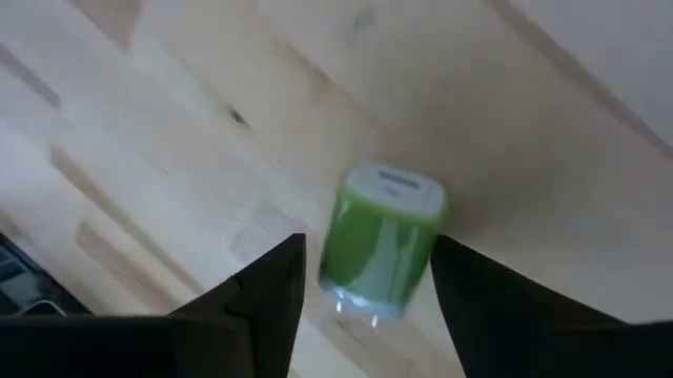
<question>Camera-to-green charger near [381, 239] range?
A) 9 cm B) 5 cm</question>
<answer>A</answer>
<question>How far is the spot at [627, 55] from me, looking through this camera?
A) 1 cm B) 2 cm C) 8 cm D) 4 cm</question>
<answer>C</answer>
<question>How far away does the spot at [87, 183] sit from the point where this was shot?
A) 17 cm B) 11 cm</question>
<answer>A</answer>
<question>The spot at [65, 120]: less than 10 cm from camera?
A) No B) Yes</question>
<answer>A</answer>
<question>Depth to the spot at [90, 75], please.
A) 5 cm B) 8 cm C) 24 cm D) 14 cm</question>
<answer>D</answer>
<question>What's the distance to the spot at [399, 305] from the camera position?
A) 4 cm B) 6 cm C) 9 cm</question>
<answer>C</answer>
<question>Next, the distance between the green charger near [381, 239] and the spot at [399, 305].
A) 2 cm B) 8 cm C) 4 cm</question>
<answer>A</answer>
